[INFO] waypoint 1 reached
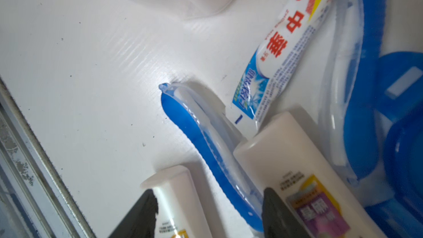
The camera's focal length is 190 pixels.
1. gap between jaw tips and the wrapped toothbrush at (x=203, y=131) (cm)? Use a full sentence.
The distance from the fingertips to the wrapped toothbrush at (x=203, y=131) is 3.9 centimeters.
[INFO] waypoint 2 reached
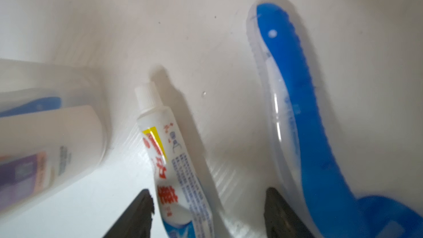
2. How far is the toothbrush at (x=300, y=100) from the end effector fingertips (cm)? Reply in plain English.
Straight-line range from the fingertips to the toothbrush at (x=300, y=100): 6.3 centimeters.
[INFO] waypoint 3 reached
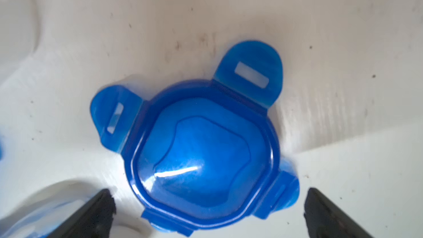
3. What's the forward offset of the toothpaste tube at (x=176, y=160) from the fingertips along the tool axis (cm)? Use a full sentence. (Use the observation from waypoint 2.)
The approach-axis offset between the TCP and the toothpaste tube at (x=176, y=160) is 0.7 centimeters.
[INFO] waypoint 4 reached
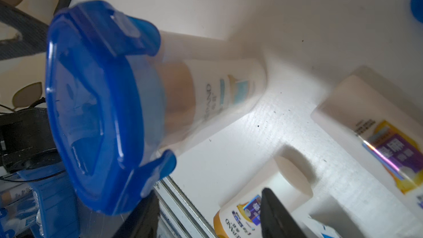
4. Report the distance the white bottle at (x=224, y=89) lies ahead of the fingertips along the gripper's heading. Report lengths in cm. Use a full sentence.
In the pointing direction, the distance still to close between the jaws and the white bottle at (x=224, y=89) is 4.3 centimeters.
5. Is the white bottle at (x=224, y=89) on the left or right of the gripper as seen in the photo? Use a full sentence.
Horizontally, the white bottle at (x=224, y=89) is offset from the gripper to the right.
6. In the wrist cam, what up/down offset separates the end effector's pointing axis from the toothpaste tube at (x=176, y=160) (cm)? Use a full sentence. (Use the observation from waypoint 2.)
In the eye-in-hand camera, the up/down gap between the gripper's aim and the toothpaste tube at (x=176, y=160) is 1.8 centimeters up.
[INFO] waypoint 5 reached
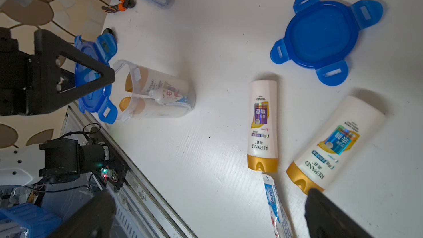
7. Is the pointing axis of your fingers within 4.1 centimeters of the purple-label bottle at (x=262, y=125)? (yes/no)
no
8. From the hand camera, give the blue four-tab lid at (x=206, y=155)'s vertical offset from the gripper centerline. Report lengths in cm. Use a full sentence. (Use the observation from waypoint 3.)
Seen from the wrist camera, the blue four-tab lid at (x=206, y=155) sits off the gripper axis vertically, at 1.1 centimeters up.
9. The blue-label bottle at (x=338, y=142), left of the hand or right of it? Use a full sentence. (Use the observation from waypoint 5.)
Relative to the gripper, the blue-label bottle at (x=338, y=142) is on the right.
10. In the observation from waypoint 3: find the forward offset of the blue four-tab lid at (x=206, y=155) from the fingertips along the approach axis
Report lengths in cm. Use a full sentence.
The forward offset of the blue four-tab lid at (x=206, y=155) from the gripper's fingertips along the approach axis is 1.8 centimeters.
